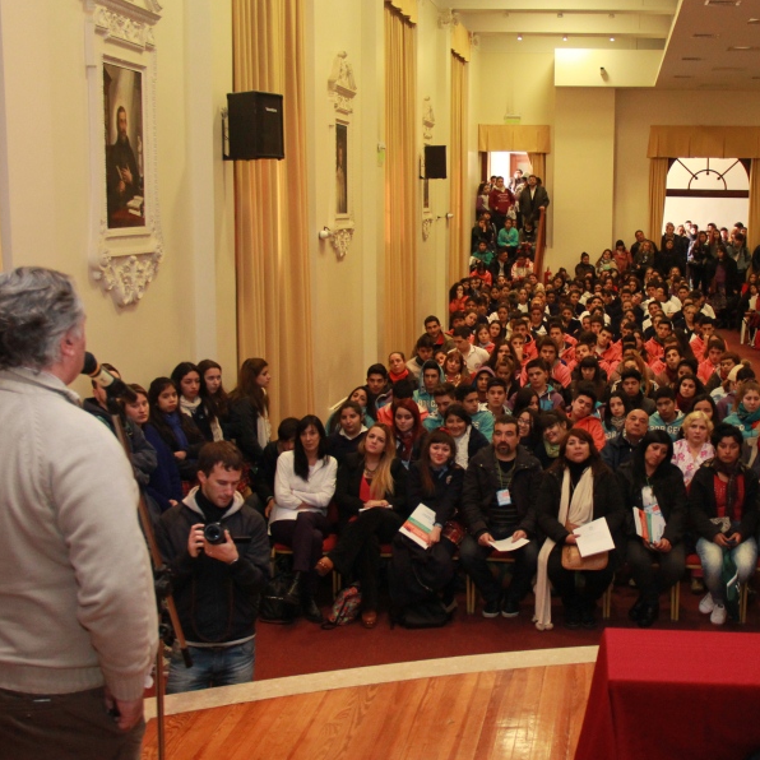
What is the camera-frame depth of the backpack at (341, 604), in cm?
662.1
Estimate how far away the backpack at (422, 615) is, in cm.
660.2
